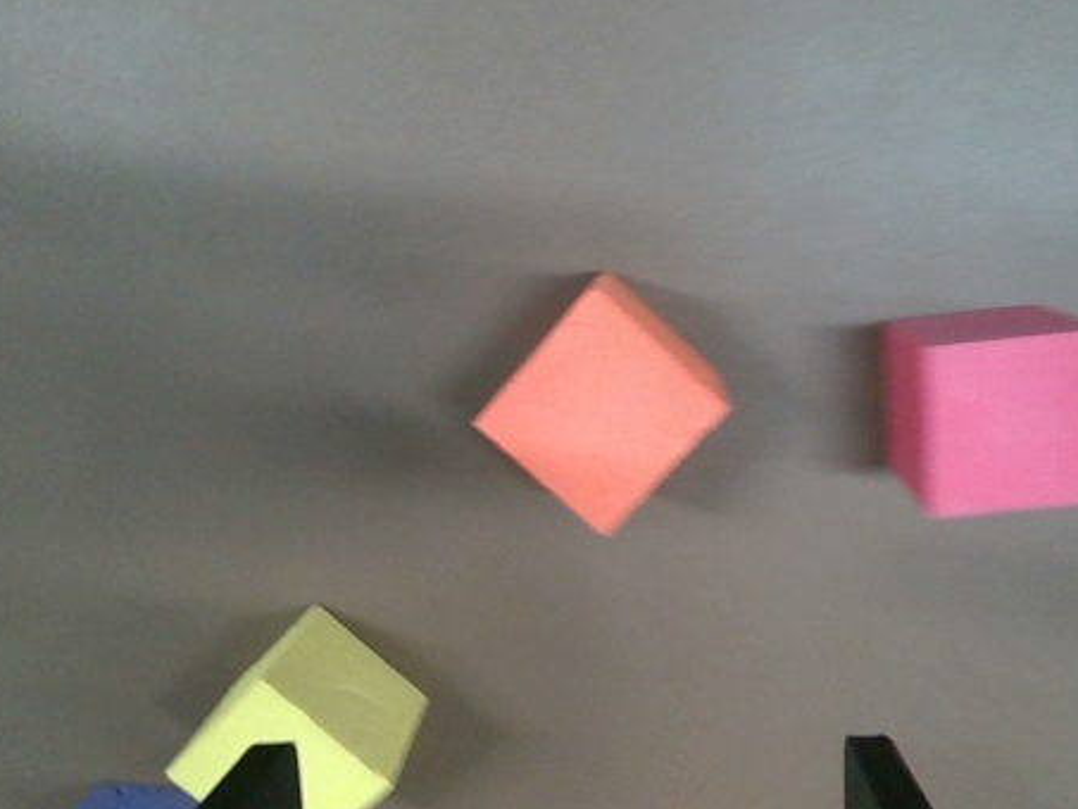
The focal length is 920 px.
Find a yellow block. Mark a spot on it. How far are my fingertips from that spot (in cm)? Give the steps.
Where the fingertips would meet: at (575, 750), depth: about 16.4 cm
Yellow block: at (322, 695), depth: about 34.8 cm
Ahead = object depth - fingertip depth = 34.8 - 16.4 = 18.4 cm
Right of the fingertips: about -10.8 cm
Down from the fingertips: about 4.7 cm
Straight-line distance = sqrt(ahead^2 + right^2 + down^2) = sqrt(18.4^2 + (-10.8)^2 + 4.7^2) = 21.8 cm
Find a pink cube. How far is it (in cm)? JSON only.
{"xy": [998, 393], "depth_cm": 29.5}
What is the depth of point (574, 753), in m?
0.399
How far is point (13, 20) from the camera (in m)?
0.332
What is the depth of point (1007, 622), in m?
0.376
